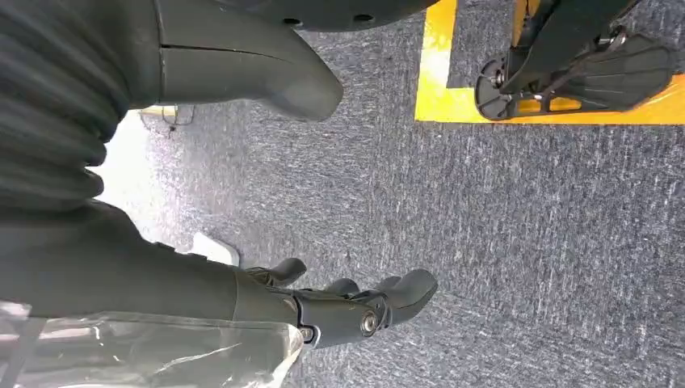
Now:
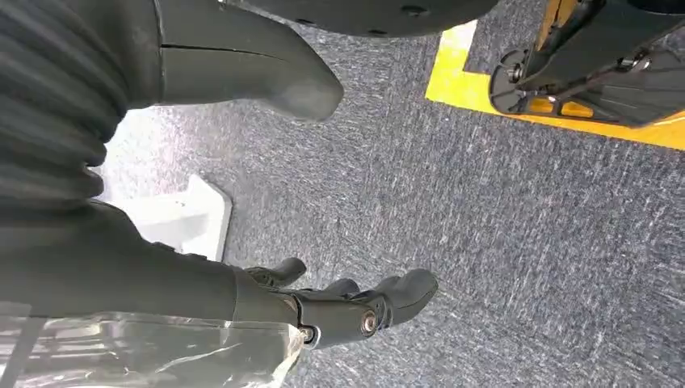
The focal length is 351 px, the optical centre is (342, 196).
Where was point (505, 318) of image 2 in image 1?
[537, 326]
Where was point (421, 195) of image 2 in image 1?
[427, 214]
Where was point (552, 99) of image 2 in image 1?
[538, 96]
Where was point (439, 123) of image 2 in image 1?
[433, 141]
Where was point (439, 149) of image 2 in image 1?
[437, 166]
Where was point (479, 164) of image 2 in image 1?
[479, 173]
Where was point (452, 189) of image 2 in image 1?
[457, 203]
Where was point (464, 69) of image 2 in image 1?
[448, 86]
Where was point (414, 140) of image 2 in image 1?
[411, 161]
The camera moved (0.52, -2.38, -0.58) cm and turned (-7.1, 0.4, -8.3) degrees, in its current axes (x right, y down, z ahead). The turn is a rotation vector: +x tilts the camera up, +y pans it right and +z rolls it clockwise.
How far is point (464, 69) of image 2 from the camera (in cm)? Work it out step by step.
Same point in image 1: (448, 86)
Lens distortion: small
Without the rotation = (448, 86) rotated by (7.1, -0.4, 8.3) degrees = (469, 54)
Disparity in y = 54 − 69 = -15 px
Pixels from centre = 54 − 196 = -142 px
Depth = (focal length × move down − pixels from centre × move ahead) ÷ disparity = (351 × (-2.38) − (-142) × (-0.58)) ÷ (-15) = (-835.38 − 82.36) ÷ (-15) = -917.74 ÷ (-15) = 61.2 cm
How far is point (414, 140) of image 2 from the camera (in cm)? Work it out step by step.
Same point in image 1: (411, 161)
Lens distortion: small
Without the rotation = (411, 161) rotated by (7.1, -0.4, 8.3) degrees = (417, 127)
Disparity in y = 127 − 140 = -13 px
Pixels from centre = 127 − 196 = -69 px
Depth = (focal length × move down − pixels from centre × move ahead) ÷ disparity = (351 × (-2.38) − (-69) × (-0.58)) ÷ (-13) = (-835.38 − 40.02) ÷ (-13) = -875.4 ÷ (-13) = 67.3 cm
